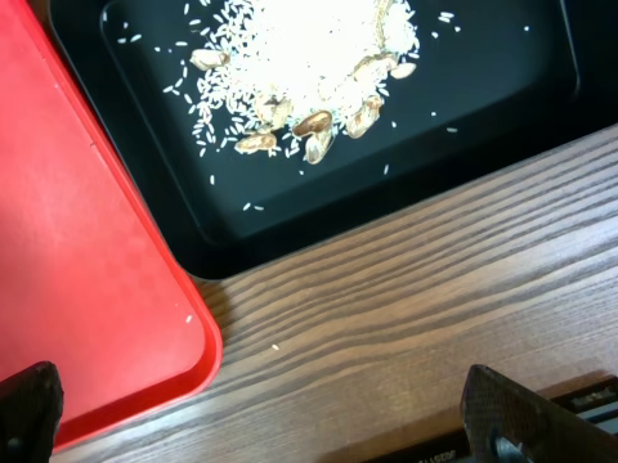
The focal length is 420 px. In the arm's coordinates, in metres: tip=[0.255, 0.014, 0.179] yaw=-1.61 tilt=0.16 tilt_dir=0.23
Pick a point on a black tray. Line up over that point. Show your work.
Black tray: at (529, 88)
Where the gripper would land: (274, 206)
Error right in the image ≈ 0.150 m
Error up in the image ≈ 0.076 m
Image right, in the arm's axes = (cos(yaw), sin(yaw)) = (cos(-1.61), sin(-1.61)) = (-0.039, -0.999)
Image up, in the arm's axes = (-sin(yaw), cos(yaw)) = (0.999, -0.039)
Move = error right × image right + error up × image up = 0.150 × (-0.039, -0.999) + 0.076 × (0.999, -0.039) = (0.070, -0.153) m
Target = tip + move = (0.255, 0.014) + (0.070, -0.153) = (0.325, -0.139) m
Length of the move = √(0.070² + (-0.153)²) = 0.168 m
Lined up already (within 0.02 m)? 0.168 ≥ 0.02, so no
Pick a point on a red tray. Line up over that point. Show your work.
Red tray: at (17, 272)
Where the gripper would land: (274, 206)
Error right in the image ≈ -0.188 m
Error up in the image ≈ -0.054 m
Image right, in the arm's axes = (cos(yaw), sin(yaw)) = (cos(-1.61), sin(-1.61)) = (-0.039, -0.999)
Image up, in the arm's axes = (-sin(yaw), cos(yaw)) = (0.999, -0.039)
Move = error right × image right + error up × image up = -0.188 × (-0.039, -0.999) + (-0.054) × (0.999, -0.039) = (-0.047, 0.190) m
Target = tip + move = (0.255, 0.014) + (-0.047, 0.190) = (0.208, 0.204) m
Length of the move = √((-0.047)² + 0.190²) = 0.196 m
Lined up already (within 0.02 m)? 0.196 ≥ 0.02, so no
